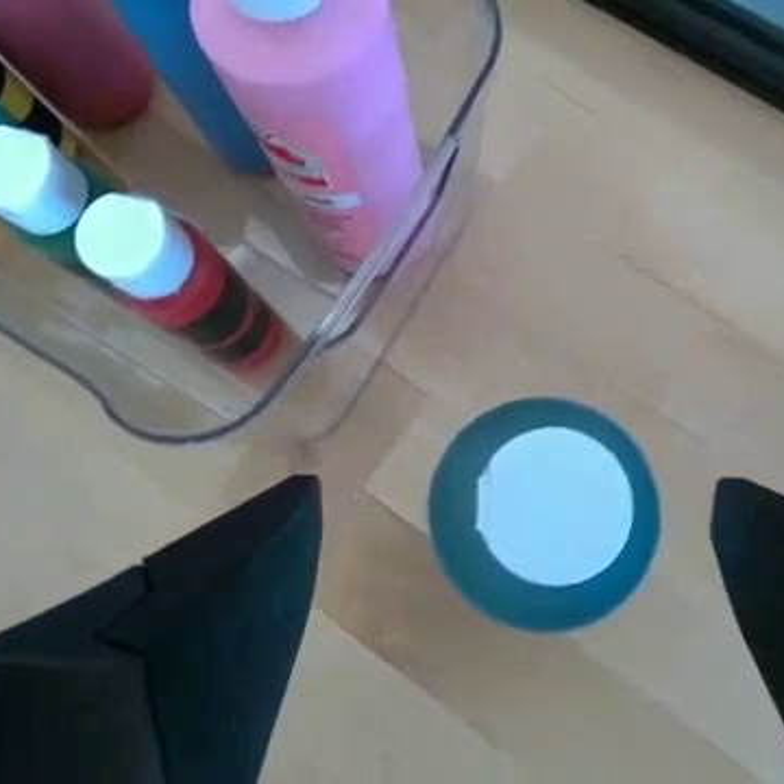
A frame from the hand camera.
Say the move that gets the fingers lined up with the grey bottle at (543,515).

right by 0.4 centimeters, down by 0.8 centimeters

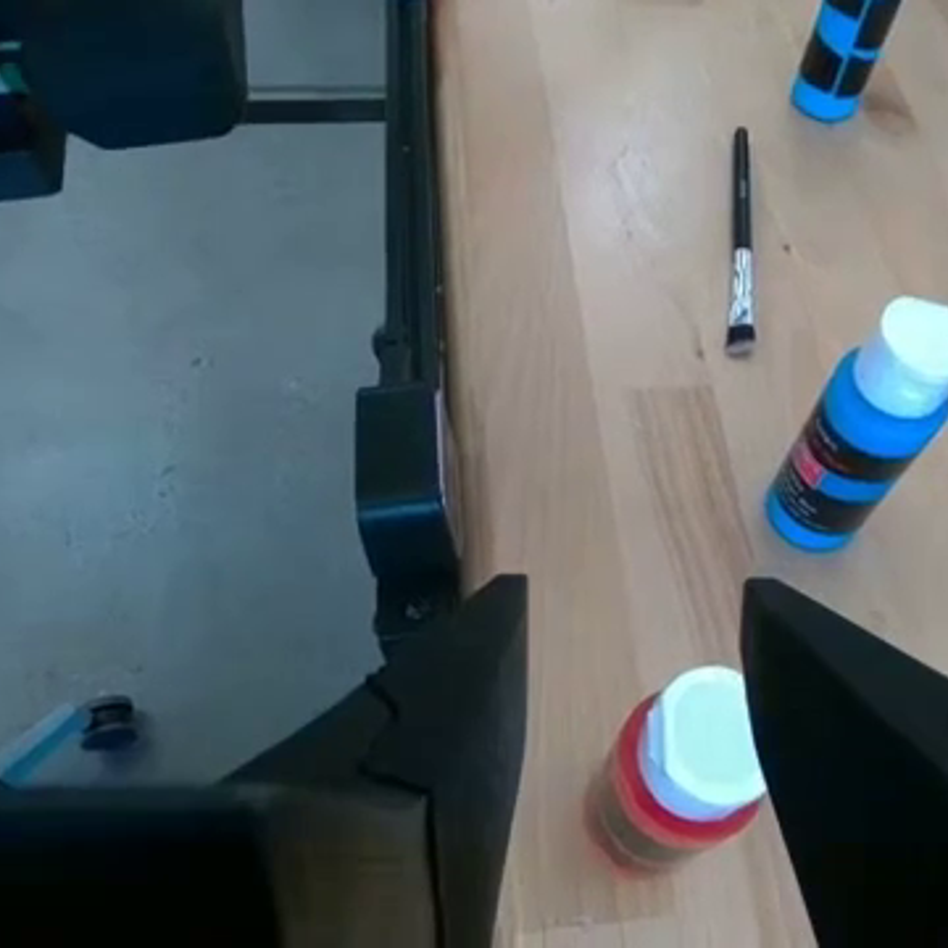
Say the move that gets the fingers lined up with the red bottle at (678,772).
A) right by 1.0 centimeters, down by 5.4 centimeters
B) right by 1.0 centimeters, up by 5.4 centimeters

A

